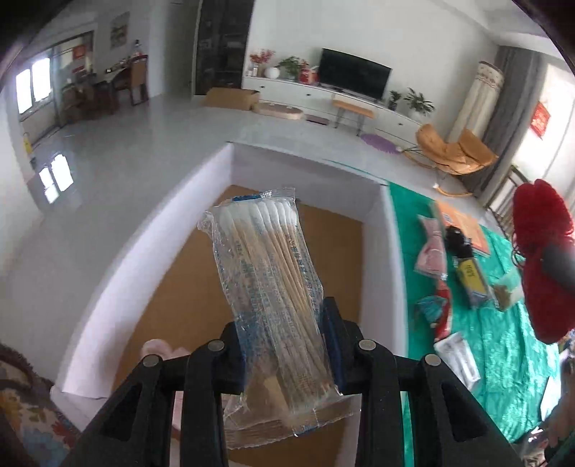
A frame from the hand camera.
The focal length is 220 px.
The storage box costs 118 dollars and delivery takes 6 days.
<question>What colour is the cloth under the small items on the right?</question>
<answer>green</answer>
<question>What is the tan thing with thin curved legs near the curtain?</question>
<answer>a lounge chair</answer>
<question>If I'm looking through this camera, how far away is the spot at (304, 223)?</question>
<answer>~0.398 metres.</answer>
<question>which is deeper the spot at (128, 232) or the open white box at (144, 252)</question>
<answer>The spot at (128, 232).</answer>
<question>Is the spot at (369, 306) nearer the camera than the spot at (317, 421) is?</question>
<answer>No.</answer>
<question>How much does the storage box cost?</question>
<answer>The storage box costs 118 dollars.</answer>
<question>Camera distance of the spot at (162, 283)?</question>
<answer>~0.273 metres.</answer>
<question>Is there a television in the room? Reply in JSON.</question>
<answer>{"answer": "yes"}</answer>
